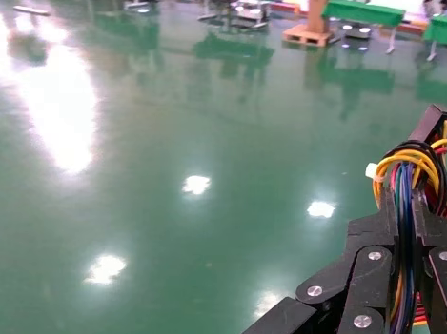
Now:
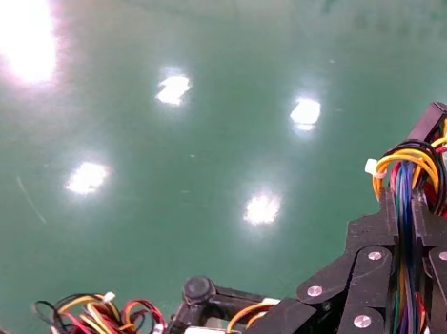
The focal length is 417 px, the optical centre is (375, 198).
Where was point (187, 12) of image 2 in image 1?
[218, 118]
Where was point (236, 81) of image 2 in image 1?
[256, 182]
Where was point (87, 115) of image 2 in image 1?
[118, 212]
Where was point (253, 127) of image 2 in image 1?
[268, 227]
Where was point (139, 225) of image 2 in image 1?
[151, 320]
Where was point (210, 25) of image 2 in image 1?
[237, 130]
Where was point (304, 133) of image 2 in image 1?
[314, 234]
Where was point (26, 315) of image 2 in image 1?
out of view
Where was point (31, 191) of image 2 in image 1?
[57, 284]
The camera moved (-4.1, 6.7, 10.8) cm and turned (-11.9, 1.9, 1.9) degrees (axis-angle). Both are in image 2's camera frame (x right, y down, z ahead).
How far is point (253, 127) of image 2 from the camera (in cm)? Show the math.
Match in image 1: (268, 227)
Lens distortion: small
With the camera's turn undone = (268, 227) rotated by (11.9, -1.9, -1.9) degrees = (252, 144)
Shift in y = 144 - 127 = 17 px
Pixels from centre = 144 - 198 = -54 px
Depth = (focal length * move down - pixels from centre * move ahead) / shift = (417 * 6.7 - (-54) * 10.8) / 17 = (2793.9 - (-583.2)) / 17 = 3377.1 / 17 = 198.7 cm
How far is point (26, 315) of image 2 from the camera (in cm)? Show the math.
Match in image 1: out of view, so can't triangulate
Estimated depth ≈ 116.7 cm
